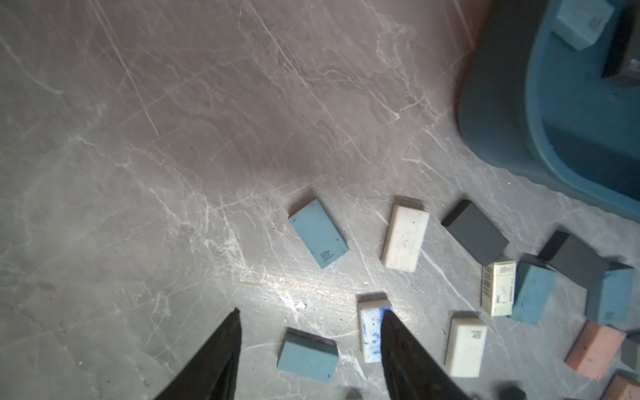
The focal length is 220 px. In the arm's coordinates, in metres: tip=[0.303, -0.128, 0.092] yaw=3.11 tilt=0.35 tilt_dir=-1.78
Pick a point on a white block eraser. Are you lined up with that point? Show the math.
White block eraser: at (410, 220)
Going straight down, the gripper lands at: (306, 253)
Gap right in the picture: about 0.074 m
Gap up in the picture: about 0.025 m
Picture right, in the arm's axes = (cos(yaw), sin(yaw)) = (cos(3.11), sin(3.11)) = (-1.000, 0.032)
Picture up, in the arm's axes = (-sin(yaw), cos(yaw)) = (-0.032, -1.000)
Move = gap right * picture right + gap up * picture up = 0.074 * (-1.000, 0.032) + 0.025 * (-0.032, -1.000) = (-0.075, -0.023) m
New position = tip + move = (0.303, -0.128) + (-0.075, -0.023) = (0.228, -0.151) m
Length of the move = sqrt((-0.075)^2 + (-0.023)^2) = 0.078 m
Lined up (within 0.02 m)? 0.078 >= 0.02, so no
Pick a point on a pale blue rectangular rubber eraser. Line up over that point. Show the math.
Pale blue rectangular rubber eraser: at (536, 278)
Going straight down, the gripper lands at: (306, 253)
Gap right in the picture: about 0.177 m
Gap up in the picture: about -0.019 m
Picture right, in the arm's axes = (cos(yaw), sin(yaw)) = (cos(3.11), sin(3.11)) = (-1.000, 0.032)
Picture up, in the arm's axes = (-sin(yaw), cos(yaw)) = (-0.032, -1.000)
Move = gap right * picture right + gap up * picture up = 0.177 * (-1.000, 0.032) + (-0.019) * (-0.032, -1.000) = (-0.176, 0.025) m
New position = tip + move = (0.303, -0.128) + (-0.176, 0.025) = (0.127, -0.103) m
Length of the move = sqrt((-0.176)^2 + 0.025^2) = 0.178 m
Lined up before the move (within 0.02 m)? 0.178 >= 0.02, so no
